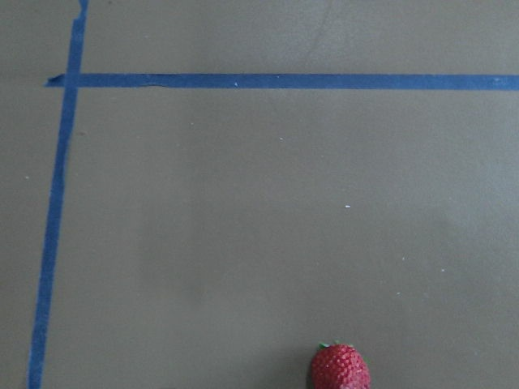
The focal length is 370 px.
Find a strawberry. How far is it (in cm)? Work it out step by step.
Location: (339, 368)
Edges: (311, 366), (366, 366)
Size in the image = 366 − 311 = 55 px
Physical size ≈ 3.0 cm
Depth = focal length × physical size / size in the image = 370 × 3.0 / 55 = 20.2 cm
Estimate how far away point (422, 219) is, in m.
0.228
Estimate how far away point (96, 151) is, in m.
0.249
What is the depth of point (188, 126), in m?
0.247
